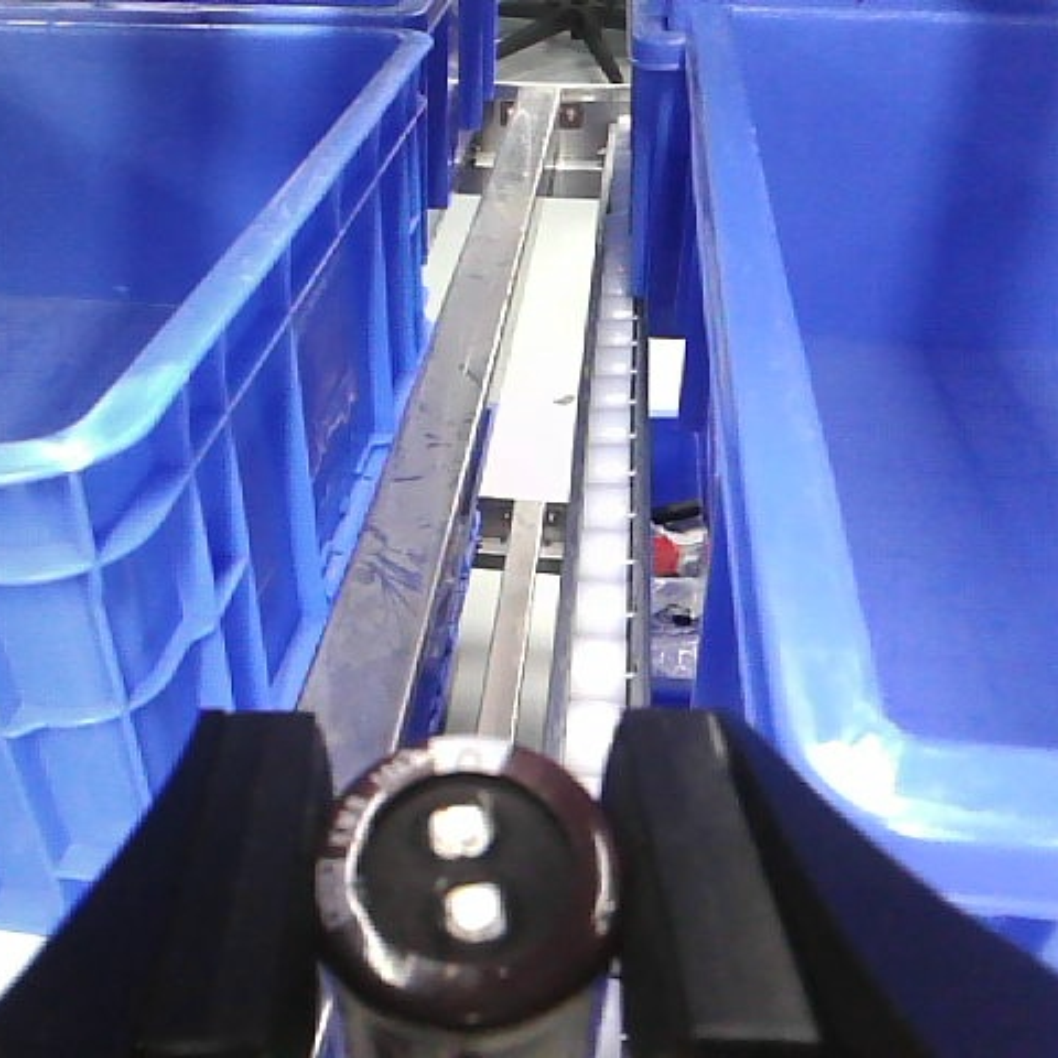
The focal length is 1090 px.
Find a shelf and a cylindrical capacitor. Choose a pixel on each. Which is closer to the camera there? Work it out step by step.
Shelf: pixel (424, 554), depth ≈ 44.1 cm
Cylindrical capacitor: pixel (466, 893), depth ≈ 9.2 cm
Depths: 9.2 < 44.1
Closer: cylindrical capacitor
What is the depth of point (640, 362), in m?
0.64
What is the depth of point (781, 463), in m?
0.22
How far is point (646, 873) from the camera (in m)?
0.09
